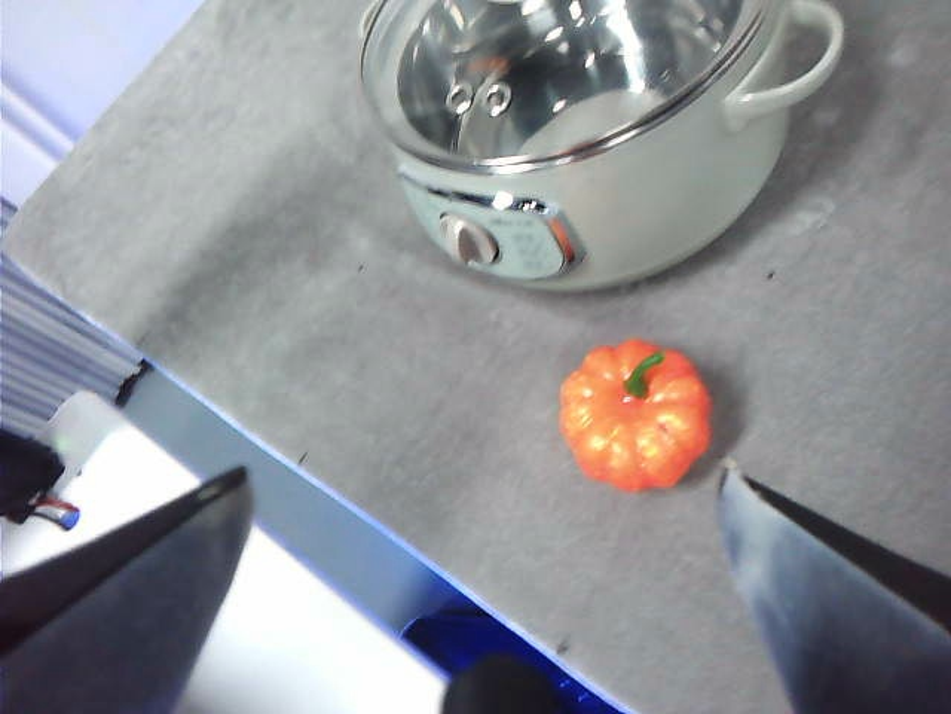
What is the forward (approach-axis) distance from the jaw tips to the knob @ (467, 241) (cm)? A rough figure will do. 27 centimetres forward.
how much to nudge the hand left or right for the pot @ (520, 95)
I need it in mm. 26 millimetres right, roughly.
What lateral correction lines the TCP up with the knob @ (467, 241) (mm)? 11 millimetres left to line up with the knob @ (467, 241).
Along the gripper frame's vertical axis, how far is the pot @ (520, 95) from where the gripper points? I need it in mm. The up/down move of the end effector in its own frame that lines it up with the pot @ (520, 95) is 71 millimetres up.
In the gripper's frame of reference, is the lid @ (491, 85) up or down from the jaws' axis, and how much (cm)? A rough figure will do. The TCP, moving up or down in the gripper frame to center on the lid @ (491, 85), needs to go 8 centimetres up.
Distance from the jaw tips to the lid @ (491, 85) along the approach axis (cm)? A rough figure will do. Approx. 41 centimetres.
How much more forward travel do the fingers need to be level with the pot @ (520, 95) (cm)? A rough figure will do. I'd say 42 centimetres.
